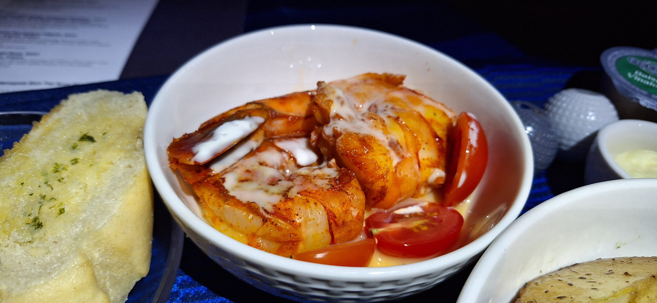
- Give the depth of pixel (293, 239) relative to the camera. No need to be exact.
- About 0.13 m from the camera.
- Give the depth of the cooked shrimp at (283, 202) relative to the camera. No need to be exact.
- About 0.14 m from the camera.
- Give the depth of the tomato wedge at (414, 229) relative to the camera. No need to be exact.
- About 0.15 m from the camera.
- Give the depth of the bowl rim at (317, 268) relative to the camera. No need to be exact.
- About 0.11 m from the camera.
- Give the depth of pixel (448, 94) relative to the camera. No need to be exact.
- About 0.20 m from the camera.
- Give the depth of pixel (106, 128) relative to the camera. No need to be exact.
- About 0.17 m from the camera.
